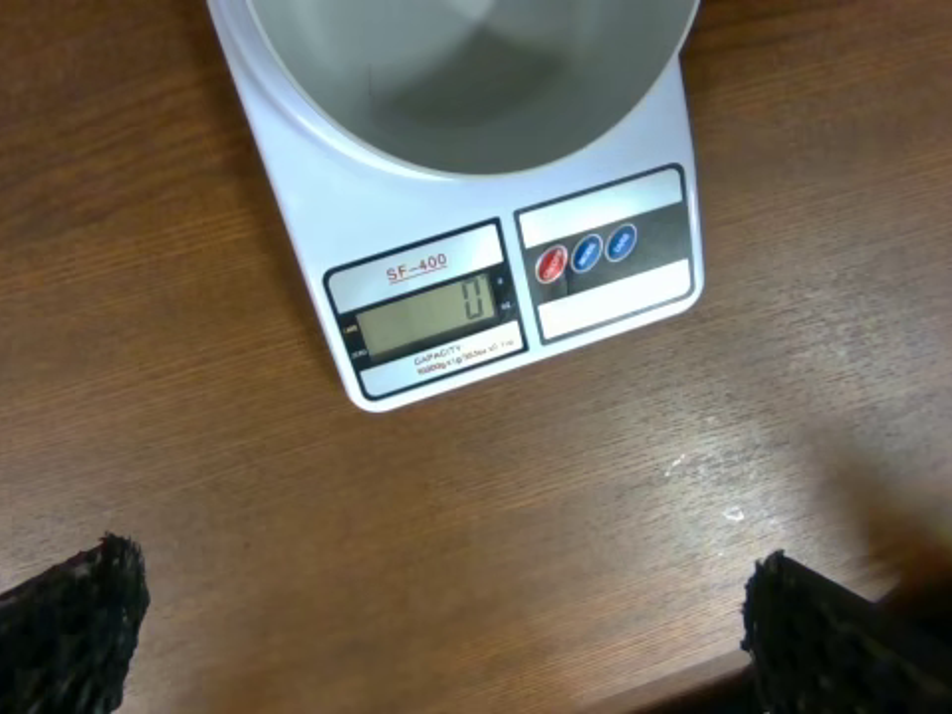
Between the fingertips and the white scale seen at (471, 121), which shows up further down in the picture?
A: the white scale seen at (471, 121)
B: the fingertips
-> B
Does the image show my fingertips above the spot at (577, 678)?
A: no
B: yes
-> B
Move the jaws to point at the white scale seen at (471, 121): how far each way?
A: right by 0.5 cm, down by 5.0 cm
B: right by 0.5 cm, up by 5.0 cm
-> B
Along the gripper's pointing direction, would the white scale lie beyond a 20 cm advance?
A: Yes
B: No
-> B
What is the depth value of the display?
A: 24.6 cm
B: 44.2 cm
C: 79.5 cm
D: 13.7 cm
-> A
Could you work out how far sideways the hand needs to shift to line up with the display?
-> left by 0.3 cm
